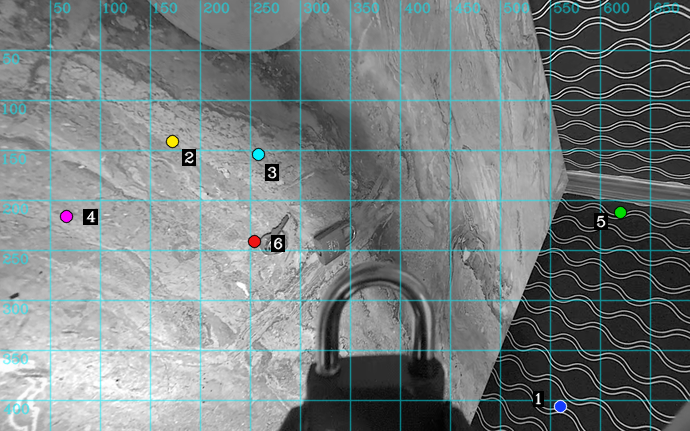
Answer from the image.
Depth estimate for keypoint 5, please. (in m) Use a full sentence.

Keypoint 5 lies at roughly 0.662 meters from the camera.

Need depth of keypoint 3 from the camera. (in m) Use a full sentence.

In camera coordinates, keypoint 3 has a depth of 0.244 meters.

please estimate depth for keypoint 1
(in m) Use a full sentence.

The distance from the camera to keypoint 1 comes out to 0.573 meters.

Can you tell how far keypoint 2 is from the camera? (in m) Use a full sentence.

Keypoint 2 appears at a camera distance of 0.210 meters.

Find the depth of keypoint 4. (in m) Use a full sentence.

Seen from the camera, keypoint 4 lies at a depth of 0.187 meters.

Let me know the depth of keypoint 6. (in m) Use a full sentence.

Keypoint 6 appears at a camera distance of 0.255 meters.

